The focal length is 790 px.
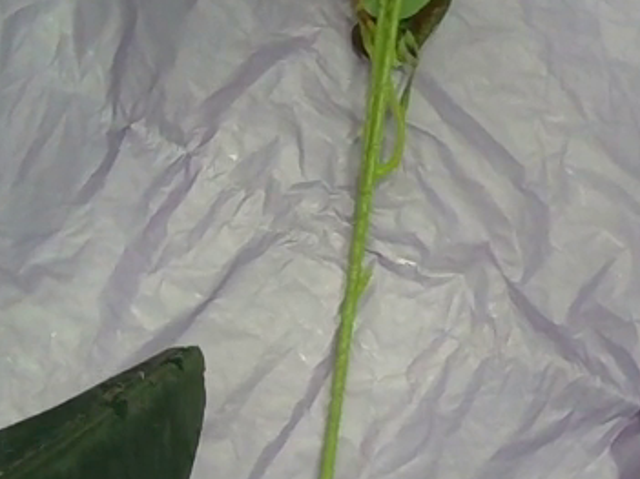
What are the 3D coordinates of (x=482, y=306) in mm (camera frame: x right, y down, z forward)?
(72, 30, 340)

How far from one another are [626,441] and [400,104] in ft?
0.593

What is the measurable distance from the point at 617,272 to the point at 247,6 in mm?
204

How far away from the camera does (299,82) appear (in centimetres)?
34.5

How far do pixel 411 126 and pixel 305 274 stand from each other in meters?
0.082

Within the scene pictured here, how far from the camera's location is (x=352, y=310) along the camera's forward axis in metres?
0.329

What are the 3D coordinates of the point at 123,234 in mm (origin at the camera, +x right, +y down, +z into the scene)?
(-74, -2, 321)

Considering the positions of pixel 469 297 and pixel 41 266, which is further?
pixel 469 297

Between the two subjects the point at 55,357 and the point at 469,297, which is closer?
the point at 55,357

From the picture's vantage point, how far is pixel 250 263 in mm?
329

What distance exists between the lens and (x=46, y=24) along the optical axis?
0.295 m

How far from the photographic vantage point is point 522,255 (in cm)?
35.0

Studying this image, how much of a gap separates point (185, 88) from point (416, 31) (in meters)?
0.102

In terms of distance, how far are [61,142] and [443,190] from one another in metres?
0.155

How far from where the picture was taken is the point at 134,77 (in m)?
0.317

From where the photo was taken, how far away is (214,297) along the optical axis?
0.326m

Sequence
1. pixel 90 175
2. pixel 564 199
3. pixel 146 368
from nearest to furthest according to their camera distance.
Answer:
pixel 146 368 → pixel 90 175 → pixel 564 199

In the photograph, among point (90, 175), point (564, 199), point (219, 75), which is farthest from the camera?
point (564, 199)

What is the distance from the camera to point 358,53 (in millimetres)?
353

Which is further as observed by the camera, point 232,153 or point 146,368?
point 232,153

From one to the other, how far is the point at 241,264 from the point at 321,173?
5.1cm

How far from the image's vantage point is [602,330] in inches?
13.71

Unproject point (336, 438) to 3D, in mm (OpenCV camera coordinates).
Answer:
(8, 81, 322)
